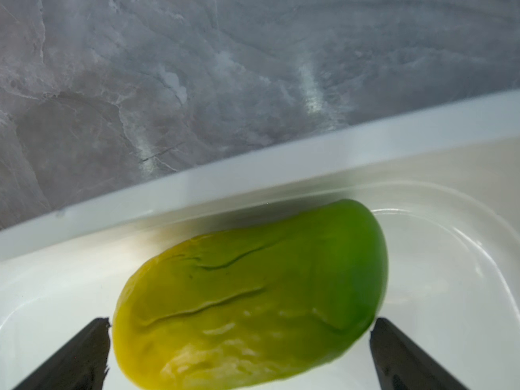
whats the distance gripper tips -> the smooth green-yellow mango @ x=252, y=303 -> I'd put it at 0.5 in.
